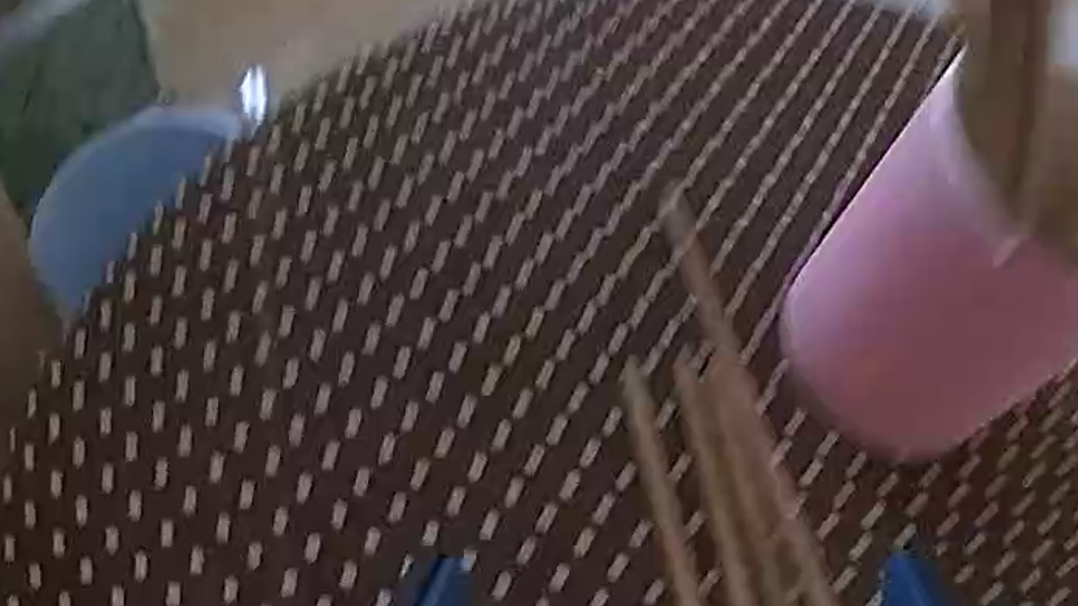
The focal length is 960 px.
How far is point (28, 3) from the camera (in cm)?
67.0
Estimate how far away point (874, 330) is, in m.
0.252
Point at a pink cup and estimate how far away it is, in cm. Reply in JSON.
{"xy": [930, 309], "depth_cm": 23.1}
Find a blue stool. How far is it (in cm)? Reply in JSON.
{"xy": [122, 177], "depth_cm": 76.1}
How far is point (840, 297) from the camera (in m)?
0.260
